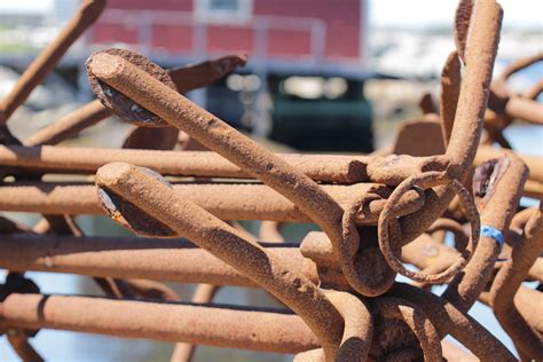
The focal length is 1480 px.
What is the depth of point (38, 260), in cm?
180.2
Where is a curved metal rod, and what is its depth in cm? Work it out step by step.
Position in the image: (238, 155)
Endpoints: (96, 54), (387, 285)
Size in pixels = sqrt((387 - 96)^2 + (285 - 54)^2) = 372 px
Physical size: about 32.8 cm
Distance from the camera = focal length * physical size / size in pixels = 1480 * 32.8 / 372 = 130.5 cm
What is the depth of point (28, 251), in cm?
181.8
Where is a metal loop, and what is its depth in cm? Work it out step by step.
Position in the image: (387, 215)
Endpoints: (415, 280), (441, 173)
Size in pixels = sqrt((441 - 415)^2 + (280 - 173)^2) = 110 px
Physical size: about 9.9 cm
Distance from the camera = focal length * physical size / size in pixels = 1480 * 9.9 / 110 = 133.2 cm
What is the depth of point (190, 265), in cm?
168.3
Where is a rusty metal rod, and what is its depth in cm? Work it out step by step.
Position in the image: (102, 112)
Endpoints: (24, 142), (244, 57)
Size in pixels = sqrt((244 - 24)^2 + (142 - 57)^2) = 236 px
Physical size: about 30.4 cm
Distance from the camera = focal length * physical size / size in pixels = 1480 * 30.4 / 236 = 190.6 cm
